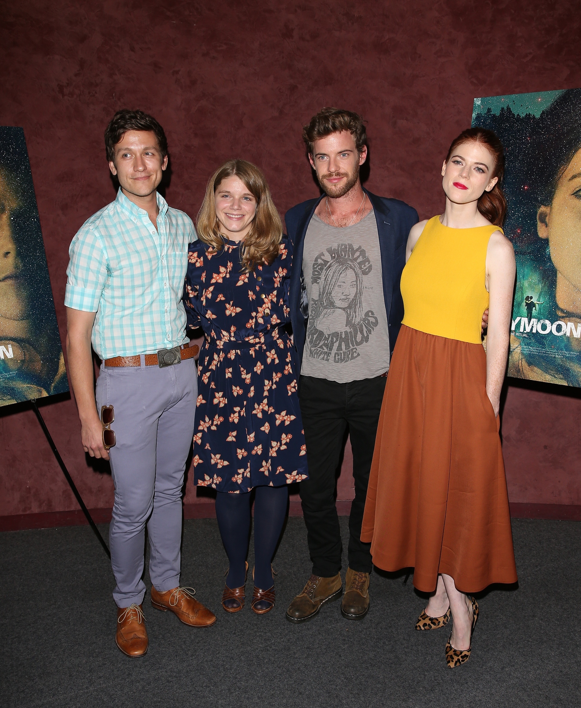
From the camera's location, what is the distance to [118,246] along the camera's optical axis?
201cm

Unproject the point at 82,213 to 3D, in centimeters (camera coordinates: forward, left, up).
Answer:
(292, 110, 74)

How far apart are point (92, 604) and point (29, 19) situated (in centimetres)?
280

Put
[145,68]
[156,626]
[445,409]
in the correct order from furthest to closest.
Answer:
[145,68]
[156,626]
[445,409]

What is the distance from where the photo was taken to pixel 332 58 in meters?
2.81

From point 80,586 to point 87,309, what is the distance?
1.45 m

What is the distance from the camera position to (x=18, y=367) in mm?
2539

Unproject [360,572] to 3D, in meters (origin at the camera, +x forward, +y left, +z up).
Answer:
(2.45, -0.31, -0.97)

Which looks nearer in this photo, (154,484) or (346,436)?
(154,484)

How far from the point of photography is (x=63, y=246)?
116 inches

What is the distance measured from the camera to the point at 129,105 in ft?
9.29

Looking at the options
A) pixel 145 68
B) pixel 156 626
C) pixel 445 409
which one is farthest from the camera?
pixel 145 68

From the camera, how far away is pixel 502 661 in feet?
6.98

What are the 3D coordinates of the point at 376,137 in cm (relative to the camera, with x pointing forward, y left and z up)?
(290, -45, 114)

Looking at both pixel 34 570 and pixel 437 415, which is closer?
pixel 437 415

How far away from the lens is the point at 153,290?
6.88 feet

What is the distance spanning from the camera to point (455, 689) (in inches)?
79.0

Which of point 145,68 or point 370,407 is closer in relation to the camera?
point 370,407

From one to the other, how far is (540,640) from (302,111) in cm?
268

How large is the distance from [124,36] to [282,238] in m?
1.43

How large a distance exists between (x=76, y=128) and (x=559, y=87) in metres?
2.44

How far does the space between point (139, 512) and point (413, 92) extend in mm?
2403

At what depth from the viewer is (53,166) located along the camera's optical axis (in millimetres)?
2855
